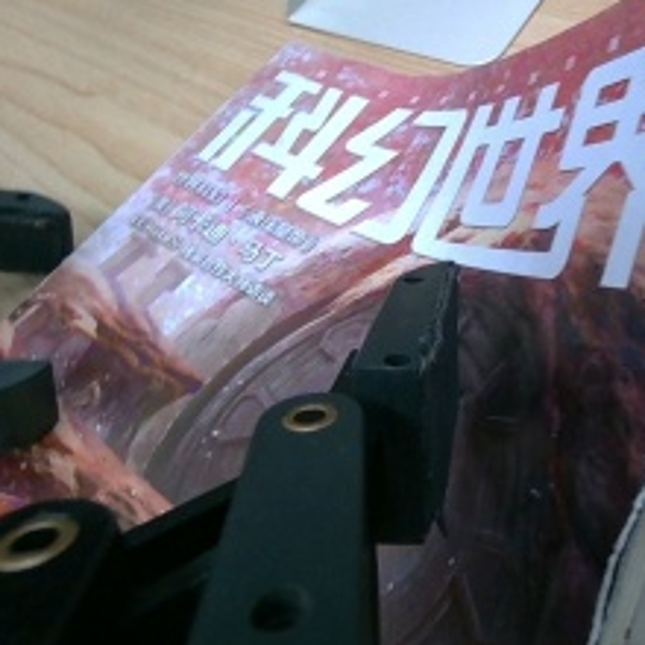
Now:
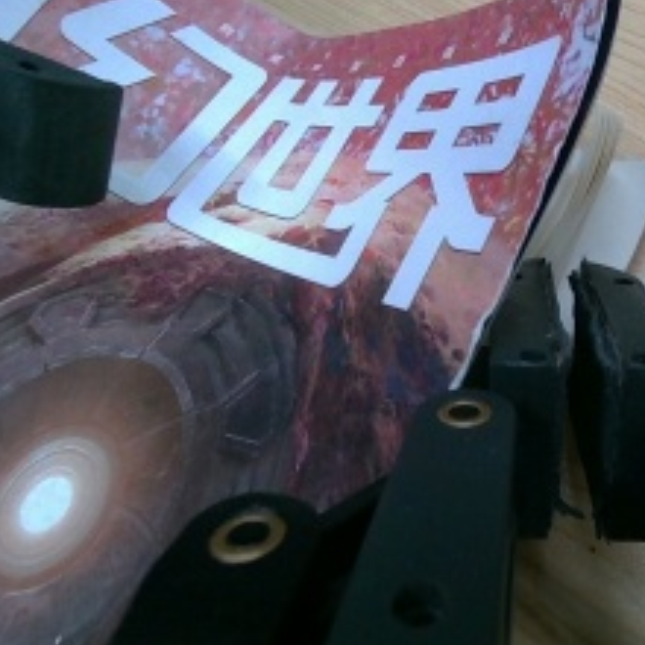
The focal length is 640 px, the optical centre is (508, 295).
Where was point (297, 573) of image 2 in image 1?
on the gripper
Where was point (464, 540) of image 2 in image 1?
on the gripper
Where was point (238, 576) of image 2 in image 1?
on the gripper
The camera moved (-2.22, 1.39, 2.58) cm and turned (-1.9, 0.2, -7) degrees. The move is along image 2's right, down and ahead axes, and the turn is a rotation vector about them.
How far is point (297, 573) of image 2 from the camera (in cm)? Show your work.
Same point in image 1: it moves with the camera, so can't triangulate
Depth ~ 5.1 cm
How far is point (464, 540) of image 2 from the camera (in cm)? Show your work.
Same point in image 1: it moves with the camera, so can't triangulate
Depth ~ 5.1 cm
